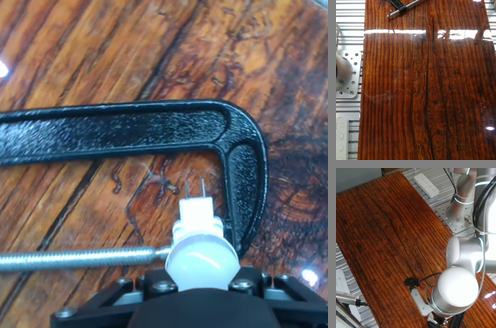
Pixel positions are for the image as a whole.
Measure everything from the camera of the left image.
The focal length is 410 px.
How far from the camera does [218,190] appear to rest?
0.356 m

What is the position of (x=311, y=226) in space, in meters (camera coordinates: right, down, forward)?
(0.130, 0.055, 0.352)

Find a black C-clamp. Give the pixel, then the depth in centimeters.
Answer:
(100, 123), 35.4 centimeters

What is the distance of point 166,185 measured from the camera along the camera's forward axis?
0.362 m

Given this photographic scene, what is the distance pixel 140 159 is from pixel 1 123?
0.116 m

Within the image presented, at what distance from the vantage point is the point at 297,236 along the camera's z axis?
35.4 centimetres

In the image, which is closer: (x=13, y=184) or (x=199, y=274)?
(x=199, y=274)

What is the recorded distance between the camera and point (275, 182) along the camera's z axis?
1.162ft

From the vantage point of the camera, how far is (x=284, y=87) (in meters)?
0.350

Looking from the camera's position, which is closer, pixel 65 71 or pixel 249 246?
pixel 249 246

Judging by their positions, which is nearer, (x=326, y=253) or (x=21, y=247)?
(x=326, y=253)

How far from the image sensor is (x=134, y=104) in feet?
1.147

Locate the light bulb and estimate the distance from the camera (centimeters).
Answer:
(202, 260), 24.0 centimeters

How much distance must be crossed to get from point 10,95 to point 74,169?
83mm

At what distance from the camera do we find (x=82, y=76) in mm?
365

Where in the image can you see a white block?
[198,218]

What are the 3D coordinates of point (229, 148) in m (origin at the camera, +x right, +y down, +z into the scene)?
(0.055, -0.013, 0.342)

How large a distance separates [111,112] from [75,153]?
0.046m

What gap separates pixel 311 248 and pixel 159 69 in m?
0.206

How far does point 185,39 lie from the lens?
0.356 meters
